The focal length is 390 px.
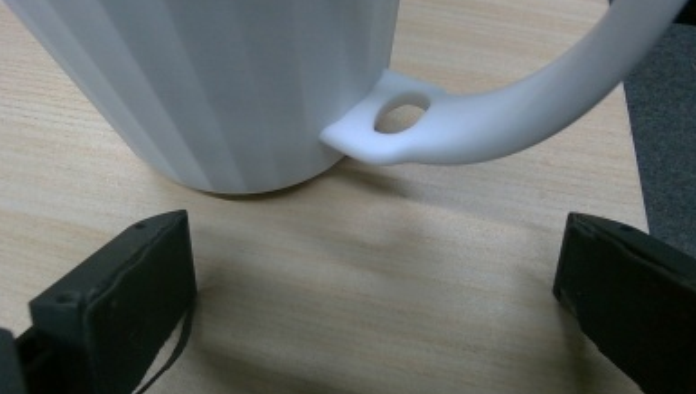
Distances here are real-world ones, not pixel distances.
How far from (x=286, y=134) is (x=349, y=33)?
0.084 ft

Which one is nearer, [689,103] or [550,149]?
[550,149]

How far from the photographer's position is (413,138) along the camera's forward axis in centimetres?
8.3

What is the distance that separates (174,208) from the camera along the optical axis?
0.363ft

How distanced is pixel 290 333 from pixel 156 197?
0.182 feet

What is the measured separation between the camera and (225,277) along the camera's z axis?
4.00 inches

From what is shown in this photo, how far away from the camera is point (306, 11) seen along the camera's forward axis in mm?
64

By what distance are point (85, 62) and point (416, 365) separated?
0.303 ft

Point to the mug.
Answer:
[226, 73]

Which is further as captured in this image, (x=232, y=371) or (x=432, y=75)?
(x=432, y=75)

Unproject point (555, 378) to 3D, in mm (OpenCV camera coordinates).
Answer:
(49, 42, 92)

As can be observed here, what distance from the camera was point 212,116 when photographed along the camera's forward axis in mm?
77

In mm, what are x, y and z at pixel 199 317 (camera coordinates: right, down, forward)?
(-37, 30, 97)

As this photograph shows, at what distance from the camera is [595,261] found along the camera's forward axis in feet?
0.245

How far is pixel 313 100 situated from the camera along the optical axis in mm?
82

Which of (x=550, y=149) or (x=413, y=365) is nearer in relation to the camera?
(x=413, y=365)

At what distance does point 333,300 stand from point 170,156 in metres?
0.053

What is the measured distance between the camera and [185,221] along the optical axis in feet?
0.259
